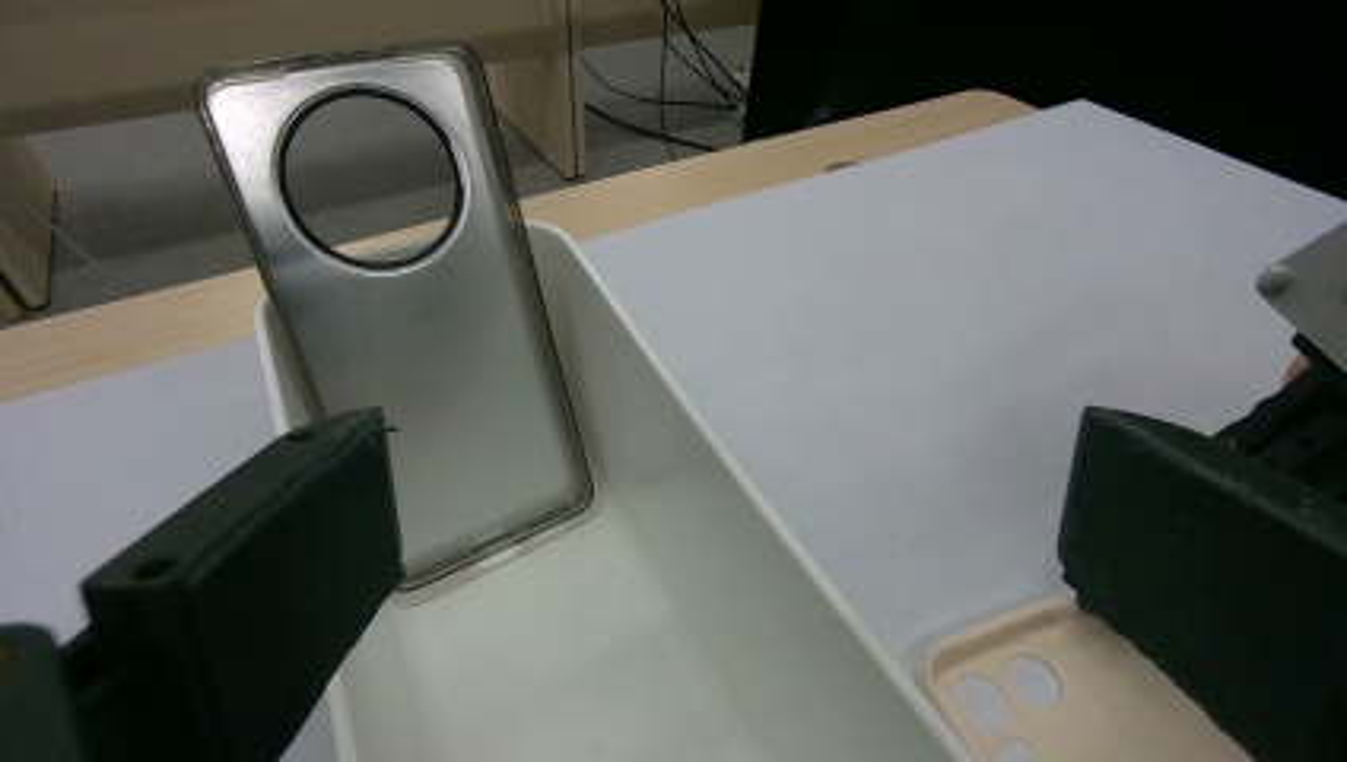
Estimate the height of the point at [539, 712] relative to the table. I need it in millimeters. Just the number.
0

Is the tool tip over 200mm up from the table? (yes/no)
No.

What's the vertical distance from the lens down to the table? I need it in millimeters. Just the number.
216

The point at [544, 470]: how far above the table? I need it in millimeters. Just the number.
21

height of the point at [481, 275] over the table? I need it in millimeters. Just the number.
85

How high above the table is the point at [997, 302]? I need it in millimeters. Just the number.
0

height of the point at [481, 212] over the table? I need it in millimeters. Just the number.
102

